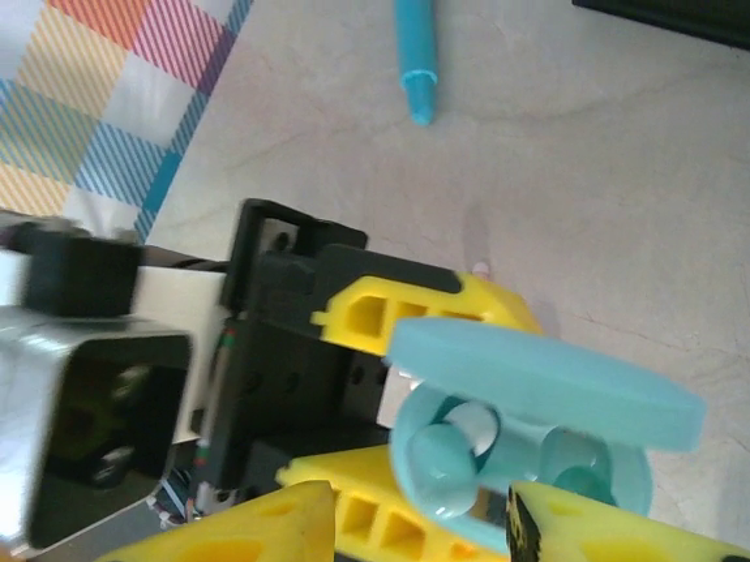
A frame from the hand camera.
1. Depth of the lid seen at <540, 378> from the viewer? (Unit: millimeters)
The depth is 94 millimeters.
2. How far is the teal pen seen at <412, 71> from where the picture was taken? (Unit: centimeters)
Around 41.7 centimeters.
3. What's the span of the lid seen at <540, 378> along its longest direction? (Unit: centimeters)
Looks like 6.1 centimeters.
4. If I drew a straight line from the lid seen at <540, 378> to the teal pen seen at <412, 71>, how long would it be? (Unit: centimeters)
About 38.7 centimeters, straight-line.
